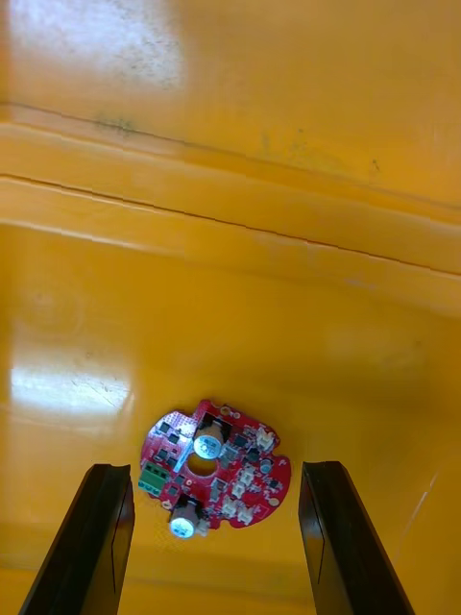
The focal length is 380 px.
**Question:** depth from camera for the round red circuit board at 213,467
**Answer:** approximately 22.9 centimeters

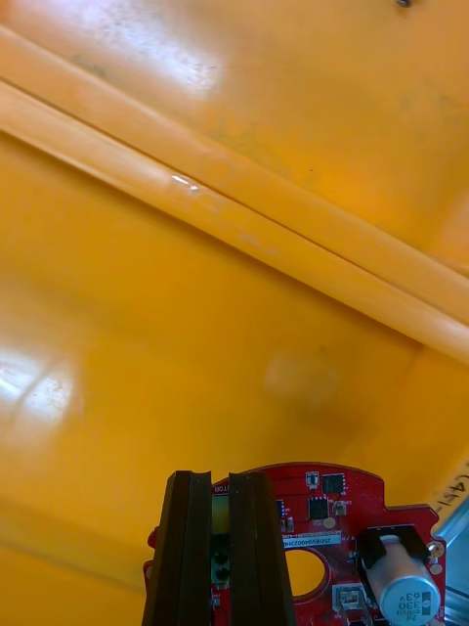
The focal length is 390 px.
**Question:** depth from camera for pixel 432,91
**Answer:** approximately 18.5 centimeters

